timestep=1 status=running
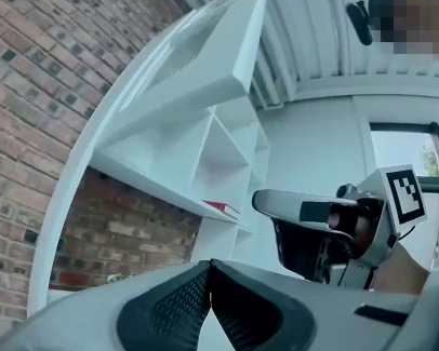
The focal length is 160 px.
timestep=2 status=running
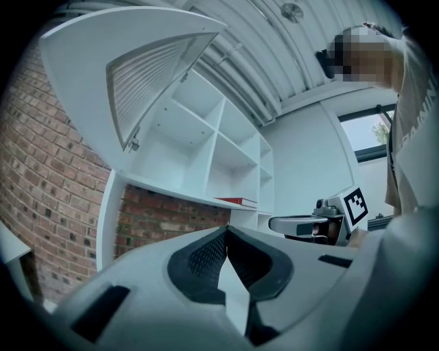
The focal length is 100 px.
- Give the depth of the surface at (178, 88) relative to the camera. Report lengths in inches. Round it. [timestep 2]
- 20 inches.
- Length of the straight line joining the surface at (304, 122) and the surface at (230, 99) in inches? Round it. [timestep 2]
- 42 inches.
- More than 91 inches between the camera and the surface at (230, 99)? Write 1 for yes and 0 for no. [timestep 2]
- 0
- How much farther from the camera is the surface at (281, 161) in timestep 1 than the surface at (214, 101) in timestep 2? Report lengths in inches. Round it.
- 34 inches.
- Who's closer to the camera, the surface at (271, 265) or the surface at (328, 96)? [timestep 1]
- The surface at (271, 265).
